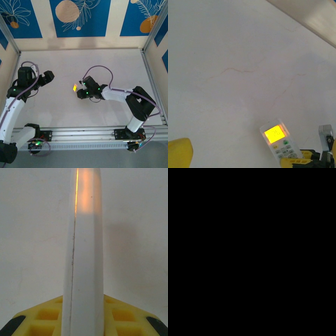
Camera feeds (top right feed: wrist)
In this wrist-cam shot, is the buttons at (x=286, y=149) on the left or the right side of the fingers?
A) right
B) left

A

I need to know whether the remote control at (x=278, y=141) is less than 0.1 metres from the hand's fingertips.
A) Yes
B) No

B

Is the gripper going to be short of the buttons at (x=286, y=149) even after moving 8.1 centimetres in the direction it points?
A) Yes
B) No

A

